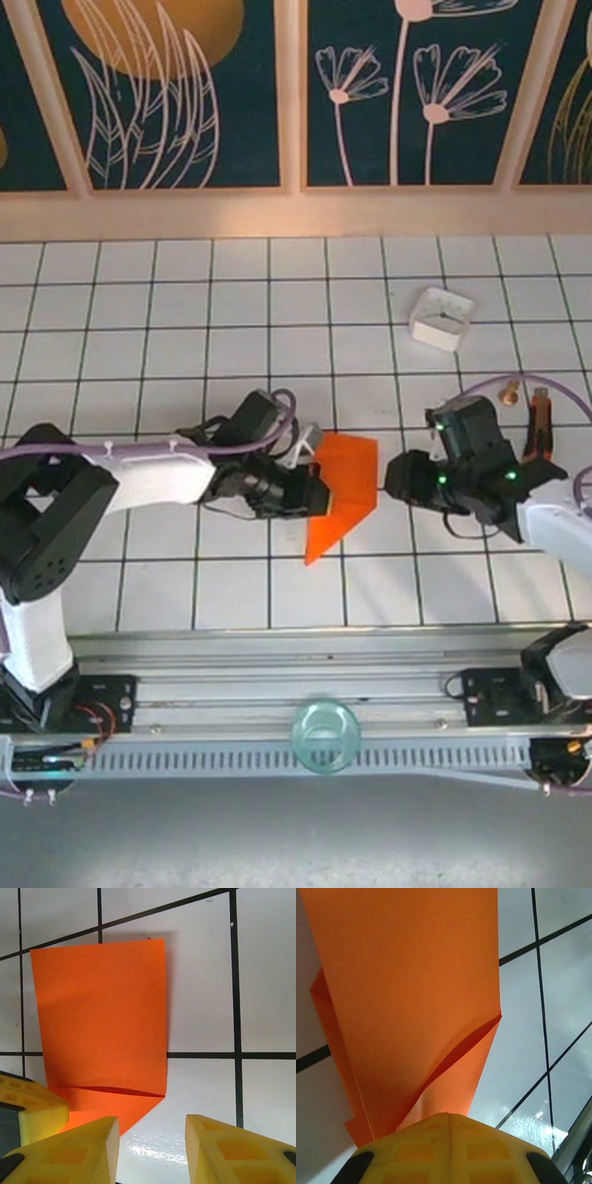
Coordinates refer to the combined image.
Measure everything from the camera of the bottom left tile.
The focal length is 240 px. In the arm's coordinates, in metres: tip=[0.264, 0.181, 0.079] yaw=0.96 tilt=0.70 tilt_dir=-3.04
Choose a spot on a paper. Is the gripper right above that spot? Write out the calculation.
Paper: pixel (103, 1017)
Spot straight below the gripper: (204, 1096)
Gap right in the picture: about -0.071 m
Gap up in the picture: about 0.055 m
Picture right, in the arm's axes = (cos(yaw), sin(yaw)) = (cos(0.96), sin(0.96)) = (0.574, 0.819)
Picture up, in the arm's axes = (-sin(yaw), cos(yaw)) = (-0.819, 0.574)
Move = gap right * picture right + gap up * picture up = -0.071 * (0.574, 0.819) + 0.055 * (-0.819, 0.574) = (-0.086, -0.027) m
New position = tip + move = (0.264, 0.181) + (-0.086, -0.027) = (0.178, 0.154) m
Distance to move = sqrt((-0.086)^2 + (-0.027)^2) = 0.090 m
Lined up (within 0.02 m)? 0.090 >= 0.02, so no
